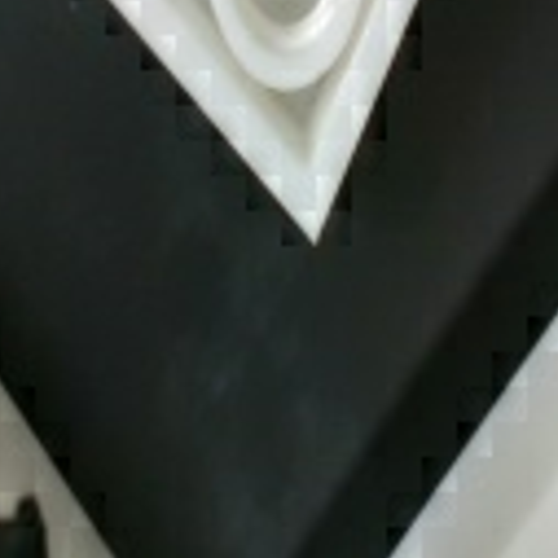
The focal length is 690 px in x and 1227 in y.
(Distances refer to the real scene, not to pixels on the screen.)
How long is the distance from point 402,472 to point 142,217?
0.079 metres

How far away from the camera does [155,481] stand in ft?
0.618

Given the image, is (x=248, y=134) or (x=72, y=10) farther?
(x=72, y=10)

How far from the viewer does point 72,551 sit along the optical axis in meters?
0.176

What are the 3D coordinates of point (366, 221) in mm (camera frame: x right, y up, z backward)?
(22, 8, -176)

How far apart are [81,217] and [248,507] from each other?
62mm

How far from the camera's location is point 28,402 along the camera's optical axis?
0.183 meters

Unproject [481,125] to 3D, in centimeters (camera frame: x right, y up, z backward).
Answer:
(5.1, 2.2, -17.2)

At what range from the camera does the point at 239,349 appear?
18.2 centimetres

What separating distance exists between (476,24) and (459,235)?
3.0 cm

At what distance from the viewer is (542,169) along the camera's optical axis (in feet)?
0.573

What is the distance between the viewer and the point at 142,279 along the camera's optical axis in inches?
7.00

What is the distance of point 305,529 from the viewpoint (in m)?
0.192

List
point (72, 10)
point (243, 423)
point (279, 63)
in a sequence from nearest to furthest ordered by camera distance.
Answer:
point (279, 63), point (72, 10), point (243, 423)

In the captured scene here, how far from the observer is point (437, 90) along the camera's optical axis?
17.0 centimetres

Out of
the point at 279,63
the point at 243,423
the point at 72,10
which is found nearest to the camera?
the point at 279,63

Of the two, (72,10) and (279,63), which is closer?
(279,63)

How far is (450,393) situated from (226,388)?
2.34 inches

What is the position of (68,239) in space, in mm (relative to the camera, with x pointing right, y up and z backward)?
(-53, 6, -175)

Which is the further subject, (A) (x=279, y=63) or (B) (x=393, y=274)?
(B) (x=393, y=274)

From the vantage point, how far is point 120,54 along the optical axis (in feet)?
0.549

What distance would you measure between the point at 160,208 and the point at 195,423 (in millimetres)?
34

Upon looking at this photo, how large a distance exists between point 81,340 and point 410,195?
0.087 m
